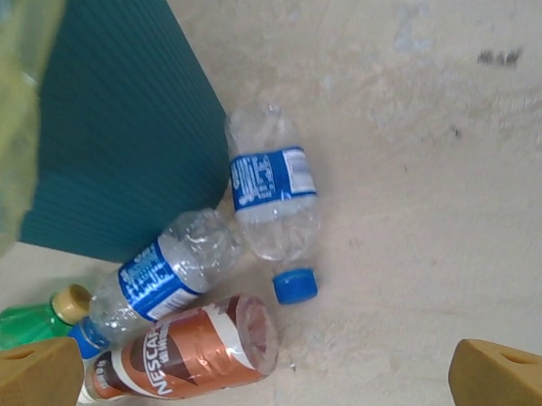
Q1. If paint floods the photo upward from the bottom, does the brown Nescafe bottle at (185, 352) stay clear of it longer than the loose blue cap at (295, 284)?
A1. no

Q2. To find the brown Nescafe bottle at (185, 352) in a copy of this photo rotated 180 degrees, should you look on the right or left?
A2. right

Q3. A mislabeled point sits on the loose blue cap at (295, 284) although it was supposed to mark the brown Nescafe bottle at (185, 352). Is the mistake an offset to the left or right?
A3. right

